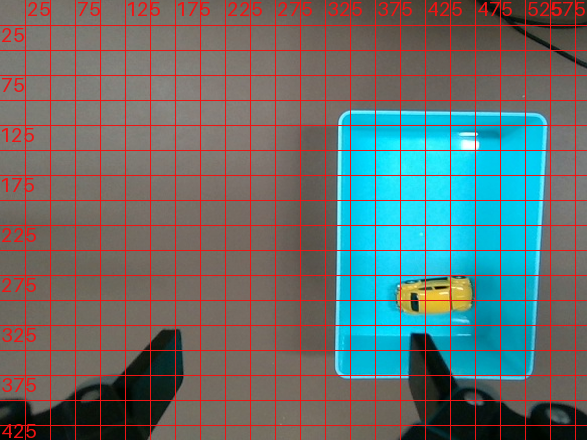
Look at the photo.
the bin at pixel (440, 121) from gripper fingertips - 15.2 inches.
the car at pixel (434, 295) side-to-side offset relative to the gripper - Right: 6.5 inches.
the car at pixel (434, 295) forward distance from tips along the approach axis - 14.1 inches.
